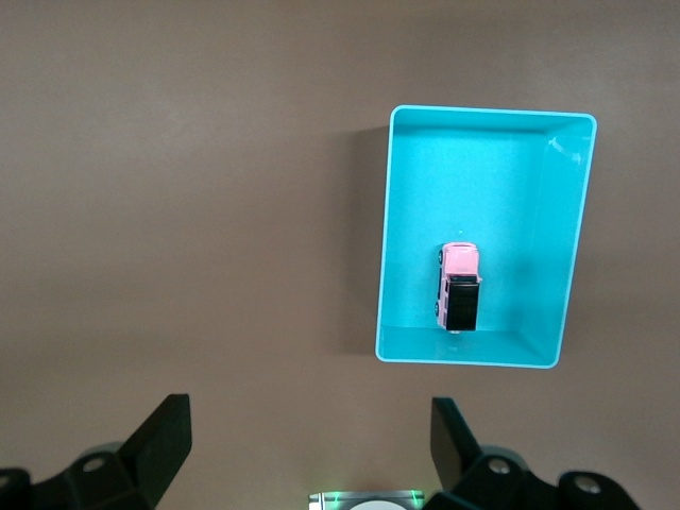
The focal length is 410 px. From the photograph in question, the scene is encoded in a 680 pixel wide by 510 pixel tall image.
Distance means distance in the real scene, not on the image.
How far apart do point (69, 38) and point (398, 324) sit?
2.042 ft

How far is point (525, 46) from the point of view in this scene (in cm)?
55.6

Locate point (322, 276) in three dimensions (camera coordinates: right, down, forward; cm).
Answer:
(-3.1, 3.0, 62.5)

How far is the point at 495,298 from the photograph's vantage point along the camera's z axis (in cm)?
63.1

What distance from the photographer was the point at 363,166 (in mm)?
591

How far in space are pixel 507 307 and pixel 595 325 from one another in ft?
0.464

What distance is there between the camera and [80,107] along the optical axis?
580 mm

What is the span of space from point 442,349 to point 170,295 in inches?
16.40

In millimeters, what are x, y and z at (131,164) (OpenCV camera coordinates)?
(-308, -135, 595)

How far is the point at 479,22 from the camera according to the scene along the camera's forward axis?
55.1cm

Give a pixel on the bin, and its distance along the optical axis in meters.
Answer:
(469, 181), 0.596 meters

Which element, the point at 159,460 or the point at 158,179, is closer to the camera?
the point at 159,460

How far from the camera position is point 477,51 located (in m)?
0.558

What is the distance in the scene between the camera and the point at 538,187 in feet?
1.953

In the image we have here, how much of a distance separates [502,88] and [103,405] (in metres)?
0.788

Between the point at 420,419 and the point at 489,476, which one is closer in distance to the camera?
the point at 489,476

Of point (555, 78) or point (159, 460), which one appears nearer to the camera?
point (159, 460)

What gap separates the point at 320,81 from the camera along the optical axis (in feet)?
1.865
